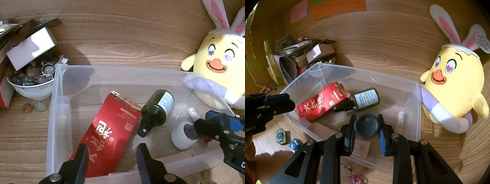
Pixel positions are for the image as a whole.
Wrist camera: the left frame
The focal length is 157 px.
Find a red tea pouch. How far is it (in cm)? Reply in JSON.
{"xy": [108, 137], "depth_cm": 20.5}
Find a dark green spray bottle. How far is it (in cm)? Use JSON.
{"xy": [155, 109], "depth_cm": 22.5}
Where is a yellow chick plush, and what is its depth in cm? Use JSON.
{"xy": [228, 65], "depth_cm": 24.1}
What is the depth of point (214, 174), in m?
0.198
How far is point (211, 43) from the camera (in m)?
0.267
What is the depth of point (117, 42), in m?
0.302
